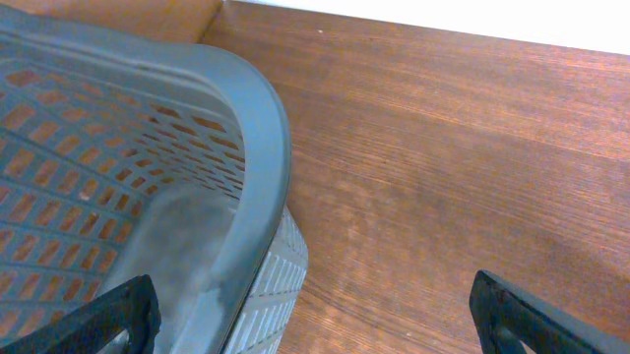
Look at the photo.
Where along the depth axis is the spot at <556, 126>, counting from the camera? 38.5 centimetres
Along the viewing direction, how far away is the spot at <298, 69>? 49.7 centimetres
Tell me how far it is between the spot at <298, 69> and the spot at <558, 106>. 35.4 centimetres
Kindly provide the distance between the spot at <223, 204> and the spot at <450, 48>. 38.3 centimetres
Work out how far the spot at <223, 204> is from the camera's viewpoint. 41.9 centimetres
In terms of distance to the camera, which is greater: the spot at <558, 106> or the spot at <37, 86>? the spot at <558, 106>
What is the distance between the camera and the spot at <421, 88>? 44.1 centimetres
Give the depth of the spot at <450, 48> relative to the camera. 45.4 centimetres
